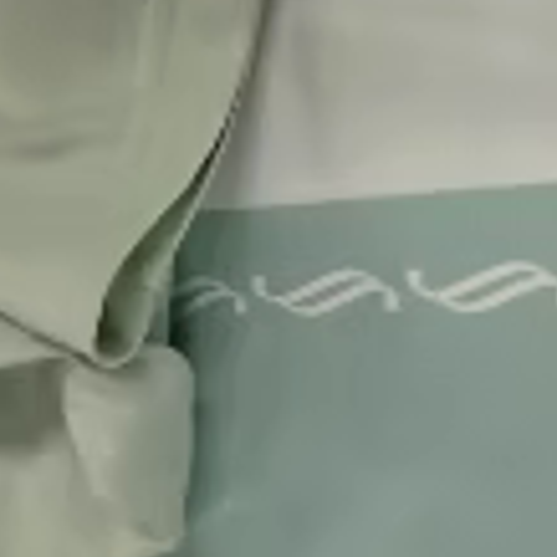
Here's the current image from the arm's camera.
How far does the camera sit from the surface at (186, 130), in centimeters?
25.0 cm.
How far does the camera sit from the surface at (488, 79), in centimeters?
21.9 cm.
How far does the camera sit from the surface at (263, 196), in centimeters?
24.6 cm.
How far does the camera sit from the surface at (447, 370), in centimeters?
23.5 cm.
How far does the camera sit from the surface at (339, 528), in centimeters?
25.6 cm.
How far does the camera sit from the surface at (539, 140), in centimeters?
21.7 cm.
